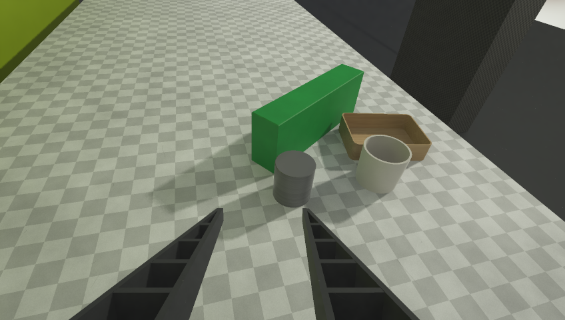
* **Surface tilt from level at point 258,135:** 90 deg
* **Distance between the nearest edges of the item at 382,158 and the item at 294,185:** 5.8 centimeters
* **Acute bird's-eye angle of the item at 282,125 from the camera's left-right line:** 51 deg
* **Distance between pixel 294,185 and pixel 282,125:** 6.2 centimeters
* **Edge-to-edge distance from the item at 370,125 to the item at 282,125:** 0.6 centimeters
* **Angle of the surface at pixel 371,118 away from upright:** 0 deg
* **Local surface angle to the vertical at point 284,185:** 0 deg
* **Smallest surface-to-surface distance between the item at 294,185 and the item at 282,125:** 1.3 centimeters
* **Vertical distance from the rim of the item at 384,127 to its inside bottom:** 2.4 centimeters
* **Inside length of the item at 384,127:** 9.7 centimeters
